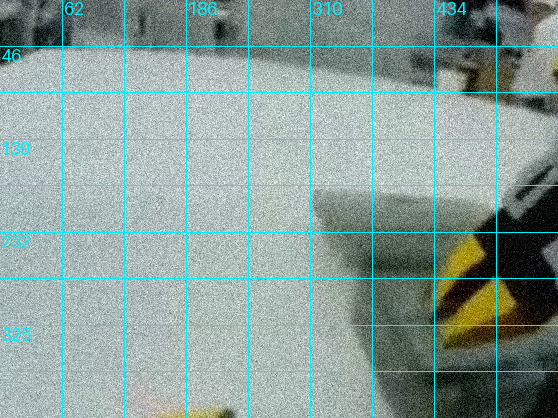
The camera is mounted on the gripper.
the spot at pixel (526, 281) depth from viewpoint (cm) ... 16.4
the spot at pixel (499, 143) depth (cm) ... 74.4
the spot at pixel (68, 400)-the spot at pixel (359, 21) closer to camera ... spot at pixel (68, 400)
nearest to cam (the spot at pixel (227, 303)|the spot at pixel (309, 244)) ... spot at pixel (227, 303)
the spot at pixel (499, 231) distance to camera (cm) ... 19.3
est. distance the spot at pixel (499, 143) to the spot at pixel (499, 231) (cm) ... 64.4
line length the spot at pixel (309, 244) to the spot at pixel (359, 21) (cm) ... 108.7
